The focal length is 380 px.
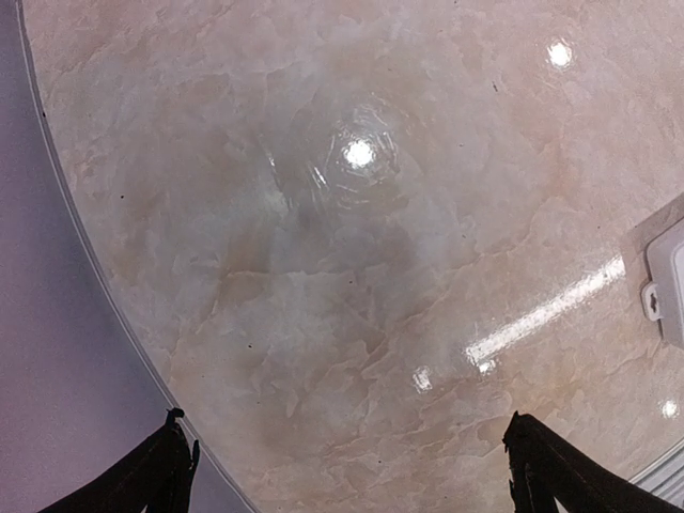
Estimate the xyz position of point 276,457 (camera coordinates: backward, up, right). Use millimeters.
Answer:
(-230, -137, -46)

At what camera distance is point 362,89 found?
19.4cm

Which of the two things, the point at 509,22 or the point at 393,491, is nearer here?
the point at 509,22

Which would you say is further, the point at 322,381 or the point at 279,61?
the point at 322,381

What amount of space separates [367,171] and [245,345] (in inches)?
4.89

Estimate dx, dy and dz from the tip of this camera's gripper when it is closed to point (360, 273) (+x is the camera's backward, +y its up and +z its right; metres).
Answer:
(-0.114, 0.042, 0.008)

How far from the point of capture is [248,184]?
0.21m

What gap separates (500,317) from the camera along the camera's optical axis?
206 mm

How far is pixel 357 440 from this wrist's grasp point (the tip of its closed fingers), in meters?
0.15

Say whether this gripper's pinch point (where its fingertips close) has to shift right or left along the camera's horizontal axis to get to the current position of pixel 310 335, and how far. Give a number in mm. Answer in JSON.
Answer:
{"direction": "left", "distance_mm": 20}

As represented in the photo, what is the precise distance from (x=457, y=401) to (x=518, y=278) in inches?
3.29

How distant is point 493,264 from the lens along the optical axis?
202 mm

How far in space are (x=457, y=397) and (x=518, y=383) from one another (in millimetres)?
40

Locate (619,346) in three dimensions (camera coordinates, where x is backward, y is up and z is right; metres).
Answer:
(-0.203, -0.061, 0.186)

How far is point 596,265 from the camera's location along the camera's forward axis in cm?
19.7

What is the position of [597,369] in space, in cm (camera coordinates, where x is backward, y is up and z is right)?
(-20.6, -7.5, 17.1)

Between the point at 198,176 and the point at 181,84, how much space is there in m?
0.06

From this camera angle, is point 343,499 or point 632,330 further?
point 343,499

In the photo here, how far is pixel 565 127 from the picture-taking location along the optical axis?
0.19 meters

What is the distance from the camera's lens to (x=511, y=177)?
19.5 cm

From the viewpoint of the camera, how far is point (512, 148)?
0.19 metres

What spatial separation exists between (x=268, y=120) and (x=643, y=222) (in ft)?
0.80

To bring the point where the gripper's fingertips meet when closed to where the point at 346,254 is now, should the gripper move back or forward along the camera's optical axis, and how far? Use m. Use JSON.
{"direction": "forward", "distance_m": 0.113}

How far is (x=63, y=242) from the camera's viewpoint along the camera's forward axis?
239mm

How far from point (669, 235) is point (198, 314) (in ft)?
1.01
